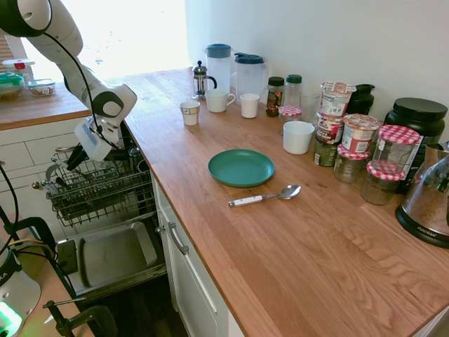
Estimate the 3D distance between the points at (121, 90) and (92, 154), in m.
0.22
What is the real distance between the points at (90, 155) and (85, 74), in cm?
25.1
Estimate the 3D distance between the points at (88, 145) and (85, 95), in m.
0.18
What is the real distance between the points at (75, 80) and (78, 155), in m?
0.25
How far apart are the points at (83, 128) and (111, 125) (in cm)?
13.1
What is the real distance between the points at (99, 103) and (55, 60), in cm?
18.4
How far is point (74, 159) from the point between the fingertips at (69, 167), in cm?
4.4
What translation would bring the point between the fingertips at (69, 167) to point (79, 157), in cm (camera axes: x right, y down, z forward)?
4.5, -3.3, -2.1
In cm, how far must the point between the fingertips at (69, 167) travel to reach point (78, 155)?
6.2
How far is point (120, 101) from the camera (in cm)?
86.2
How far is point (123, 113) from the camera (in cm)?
91.6
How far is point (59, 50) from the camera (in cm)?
61.0
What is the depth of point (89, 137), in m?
0.92
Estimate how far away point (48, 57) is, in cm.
63.1
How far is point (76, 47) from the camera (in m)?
0.63
